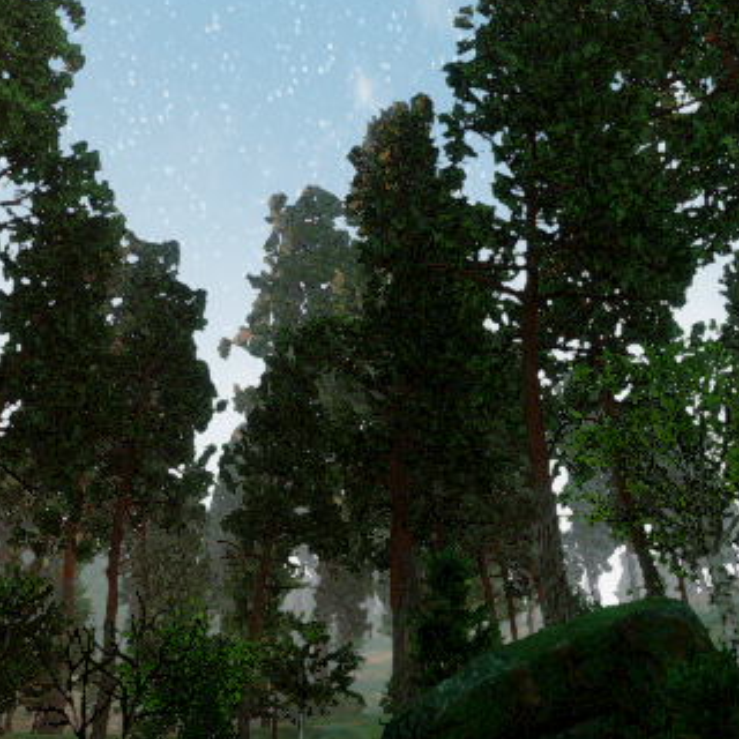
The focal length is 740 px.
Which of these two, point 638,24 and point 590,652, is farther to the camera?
point 638,24

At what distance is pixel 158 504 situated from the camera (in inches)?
1820

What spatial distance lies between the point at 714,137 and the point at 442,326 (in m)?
15.2

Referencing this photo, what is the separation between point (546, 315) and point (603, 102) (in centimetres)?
1517

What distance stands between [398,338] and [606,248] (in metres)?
13.2

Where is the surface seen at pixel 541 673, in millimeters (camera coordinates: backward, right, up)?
(-14302, 3310, -5854)

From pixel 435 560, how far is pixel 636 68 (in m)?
25.0

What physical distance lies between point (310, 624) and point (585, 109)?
28.5 m

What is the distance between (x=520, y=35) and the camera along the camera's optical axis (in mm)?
38223

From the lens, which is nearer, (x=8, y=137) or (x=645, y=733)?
(x=645, y=733)

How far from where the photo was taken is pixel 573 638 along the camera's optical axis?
14.5m

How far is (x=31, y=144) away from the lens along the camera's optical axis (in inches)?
1681

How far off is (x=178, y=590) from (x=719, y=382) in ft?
171

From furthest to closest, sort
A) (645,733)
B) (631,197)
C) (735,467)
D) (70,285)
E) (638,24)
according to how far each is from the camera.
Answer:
(70,285) → (638,24) → (631,197) → (735,467) → (645,733)

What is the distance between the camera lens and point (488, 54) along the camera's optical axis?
41388 mm

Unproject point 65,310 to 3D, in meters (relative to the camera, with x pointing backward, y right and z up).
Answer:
(-39.94, -16.57, 3.23)

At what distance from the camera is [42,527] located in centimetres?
3944

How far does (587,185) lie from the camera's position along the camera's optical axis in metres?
32.6

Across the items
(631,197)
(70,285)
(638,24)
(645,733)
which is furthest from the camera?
(70,285)

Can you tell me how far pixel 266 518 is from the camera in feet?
129

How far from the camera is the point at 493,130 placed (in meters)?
38.3

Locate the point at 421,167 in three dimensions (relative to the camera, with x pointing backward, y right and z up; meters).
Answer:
(-48.13, 3.34, 13.13)

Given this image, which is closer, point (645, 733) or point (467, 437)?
point (645, 733)
